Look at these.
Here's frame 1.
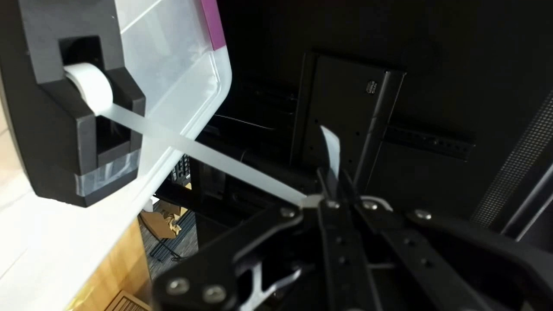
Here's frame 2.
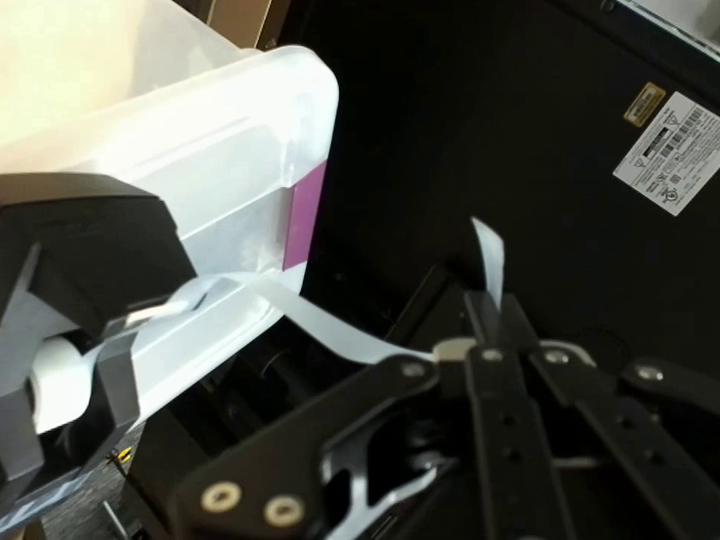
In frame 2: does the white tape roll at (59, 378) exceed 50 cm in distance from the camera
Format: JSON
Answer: {"result": false}
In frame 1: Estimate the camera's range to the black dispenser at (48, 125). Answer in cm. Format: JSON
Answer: {"result_cm": 19.6}
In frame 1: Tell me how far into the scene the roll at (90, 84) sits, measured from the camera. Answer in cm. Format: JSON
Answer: {"result_cm": 20.3}
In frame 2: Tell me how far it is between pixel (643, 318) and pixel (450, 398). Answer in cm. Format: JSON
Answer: {"result_cm": 51.6}
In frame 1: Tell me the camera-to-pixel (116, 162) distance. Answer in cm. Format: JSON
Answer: {"result_cm": 23.9}
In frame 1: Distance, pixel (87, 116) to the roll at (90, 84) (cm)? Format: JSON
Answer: {"result_cm": 2.3}
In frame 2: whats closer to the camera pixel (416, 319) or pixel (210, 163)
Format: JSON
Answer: {"result": "pixel (210, 163)"}
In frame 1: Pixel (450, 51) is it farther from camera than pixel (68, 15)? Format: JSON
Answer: {"result": true}
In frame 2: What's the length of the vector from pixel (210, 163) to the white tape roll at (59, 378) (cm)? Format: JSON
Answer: {"result_cm": 11.9}
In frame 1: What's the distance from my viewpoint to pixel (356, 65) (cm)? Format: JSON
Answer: {"result_cm": 60.9}
